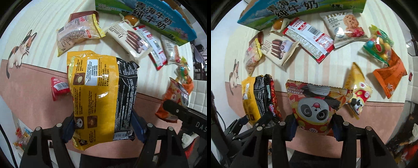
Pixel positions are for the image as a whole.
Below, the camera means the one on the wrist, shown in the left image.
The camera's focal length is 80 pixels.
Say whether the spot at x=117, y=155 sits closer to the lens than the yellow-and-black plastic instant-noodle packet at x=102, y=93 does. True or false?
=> False
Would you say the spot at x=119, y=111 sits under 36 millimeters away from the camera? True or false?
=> False
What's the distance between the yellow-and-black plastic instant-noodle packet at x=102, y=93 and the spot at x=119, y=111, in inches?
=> Looks like 1.2 inches.
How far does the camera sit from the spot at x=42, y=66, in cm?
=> Approximately 15.2 centimeters.
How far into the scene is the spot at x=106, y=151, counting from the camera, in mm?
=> The depth is 187 millimeters.
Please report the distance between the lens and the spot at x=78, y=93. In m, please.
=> That's 0.078 meters.
